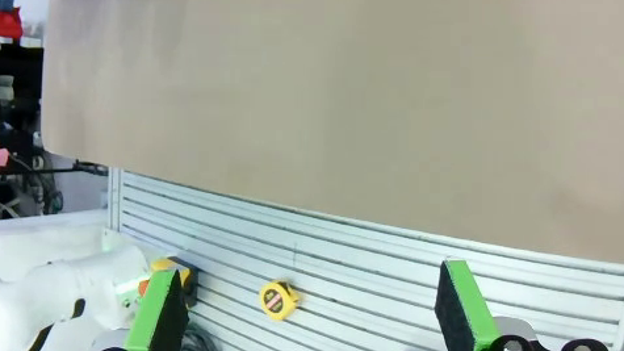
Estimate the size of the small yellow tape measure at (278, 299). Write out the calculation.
Actual size ≈ 5.8 cm
Opposite edges: (264, 285), (290, 311)
Apparent size = √((290 - 264)² + (311 - 285)²) = 37 px
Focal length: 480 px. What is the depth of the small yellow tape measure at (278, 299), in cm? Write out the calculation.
Depth = focal length · actual size / apparent size = 480 · 5.8 / 37 = 75.2 cm
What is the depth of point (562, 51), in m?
0.371
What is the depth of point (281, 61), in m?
0.549
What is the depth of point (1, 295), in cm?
64.2
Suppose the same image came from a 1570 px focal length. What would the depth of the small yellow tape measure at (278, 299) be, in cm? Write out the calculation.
Depth = focal length · actual size / apparent size = 1570 · 5.8 / 37 = 246.1 cm
